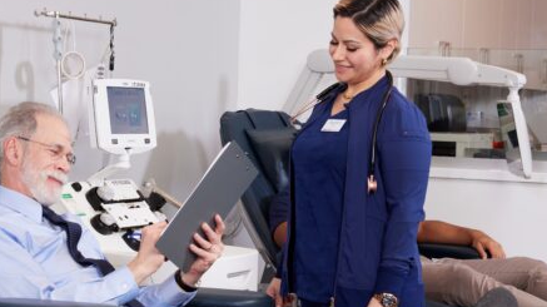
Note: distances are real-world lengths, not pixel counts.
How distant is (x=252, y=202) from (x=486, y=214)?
3.33 feet

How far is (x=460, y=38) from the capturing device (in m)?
5.60

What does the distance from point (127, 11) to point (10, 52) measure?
641 millimetres

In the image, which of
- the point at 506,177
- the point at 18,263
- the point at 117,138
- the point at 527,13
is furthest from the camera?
the point at 527,13

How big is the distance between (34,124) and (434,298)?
1.42 meters

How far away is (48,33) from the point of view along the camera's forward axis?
3409 mm

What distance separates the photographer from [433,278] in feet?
10.5

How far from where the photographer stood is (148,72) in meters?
3.93

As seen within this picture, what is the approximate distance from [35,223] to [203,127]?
2004 millimetres

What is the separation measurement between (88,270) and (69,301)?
0.29m

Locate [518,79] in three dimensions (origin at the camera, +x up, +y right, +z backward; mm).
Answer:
(252, 836, -3744)

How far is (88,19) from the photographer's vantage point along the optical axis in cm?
334

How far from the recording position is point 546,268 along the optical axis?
10.8 feet

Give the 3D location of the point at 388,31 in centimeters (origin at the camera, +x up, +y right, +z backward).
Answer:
(27, 25, -241)

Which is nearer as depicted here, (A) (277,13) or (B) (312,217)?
(B) (312,217)

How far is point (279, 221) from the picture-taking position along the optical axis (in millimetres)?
3301

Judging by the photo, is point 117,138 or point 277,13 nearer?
point 117,138

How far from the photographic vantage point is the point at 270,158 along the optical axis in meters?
3.54

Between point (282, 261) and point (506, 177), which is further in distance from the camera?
point (506, 177)

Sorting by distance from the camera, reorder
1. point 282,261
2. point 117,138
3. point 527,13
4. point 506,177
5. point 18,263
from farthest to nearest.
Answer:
1. point 527,13
2. point 506,177
3. point 117,138
4. point 282,261
5. point 18,263

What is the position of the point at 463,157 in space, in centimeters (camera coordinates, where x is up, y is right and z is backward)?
(-1, 74, -426)

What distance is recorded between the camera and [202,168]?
4.32 metres

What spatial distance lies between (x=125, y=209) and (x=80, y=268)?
811 mm
